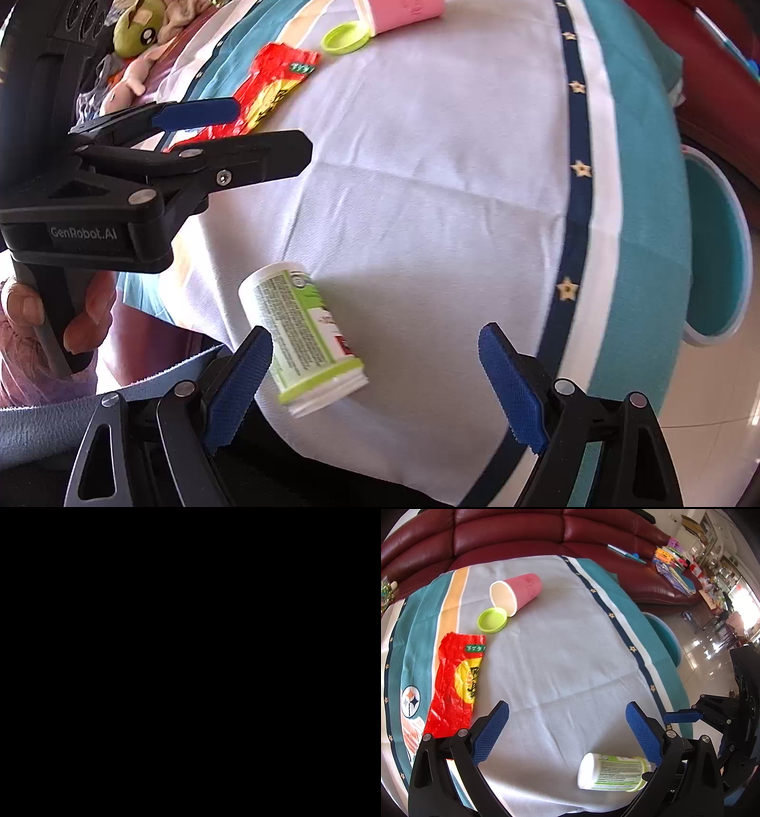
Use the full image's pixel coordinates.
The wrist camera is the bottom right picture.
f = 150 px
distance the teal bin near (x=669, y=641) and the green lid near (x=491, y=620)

58.2 cm

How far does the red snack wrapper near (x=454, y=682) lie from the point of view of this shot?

17.0 cm

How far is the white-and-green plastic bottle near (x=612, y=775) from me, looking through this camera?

12.4 cm

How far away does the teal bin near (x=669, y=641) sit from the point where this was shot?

46.0 cm

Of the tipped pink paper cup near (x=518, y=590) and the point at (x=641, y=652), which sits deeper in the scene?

the point at (x=641, y=652)

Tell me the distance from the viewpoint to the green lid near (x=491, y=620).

23.5 cm

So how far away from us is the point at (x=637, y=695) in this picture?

23.0 cm

